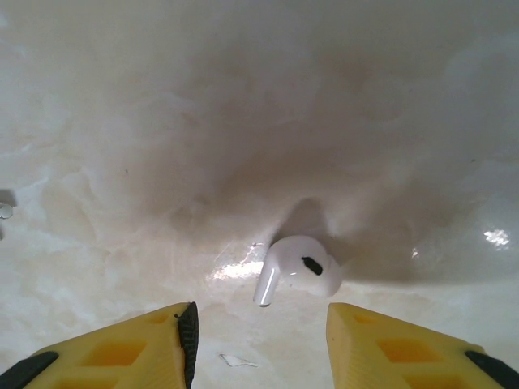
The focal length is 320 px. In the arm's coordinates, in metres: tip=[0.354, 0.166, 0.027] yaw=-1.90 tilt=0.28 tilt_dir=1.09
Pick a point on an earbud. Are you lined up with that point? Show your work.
Earbud: at (298, 258)
Spot straight below the gripper: (273, 287)
Gap right in the image ≈ 0.009 m
Gap up in the image ≈ 0.016 m
Image right, in the arm's axes = (cos(yaw), sin(yaw)) = (cos(-1.90), sin(-1.90)) = (-0.323, -0.946)
Image up, in the arm's axes = (-sin(yaw), cos(yaw)) = (0.946, -0.323)
Move = gap right × image right + gap up × image up = 0.009 × (-0.323, -0.946) + 0.016 × (0.946, -0.323) = (0.012, -0.014) m
New position = tip + move = (0.354, 0.166) + (0.012, -0.014) = (0.366, 0.152) m
Distance to move = √(0.012² + (-0.014)²) = 0.018 m
Lined up (within 0.02 m)? 0.018 < 0.02, so yes
